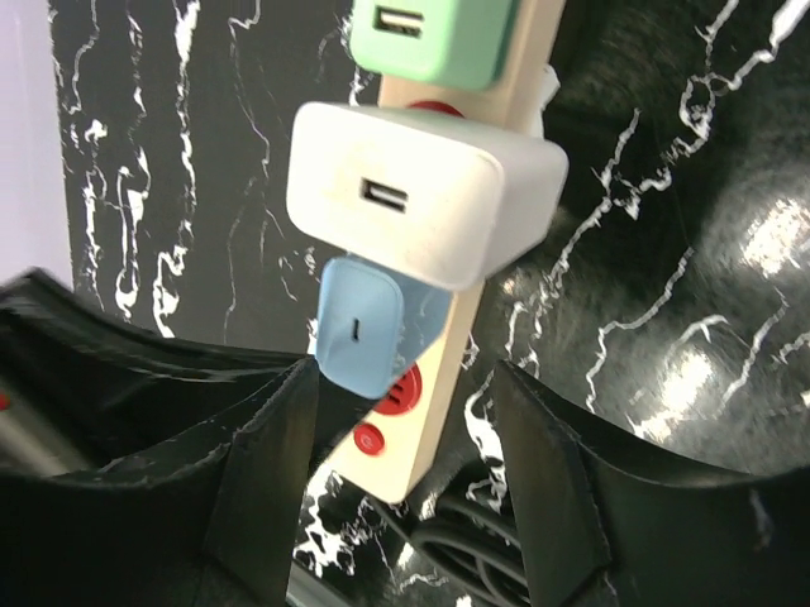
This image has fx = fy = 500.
Towing the white plug and the red button at (370, 441) away from the lens together, is the white plug the trailing one? -> Yes.
A horizontal line sweeps up the photo from the bottom edge. Which of the white plug or the red button at (370, 441) does it touch first? -> The red button.
Suppose a leash fixed at the camera lets a toy go as far as the white plug at most. Could the toy get to the red button at (370, 441)? -> No.
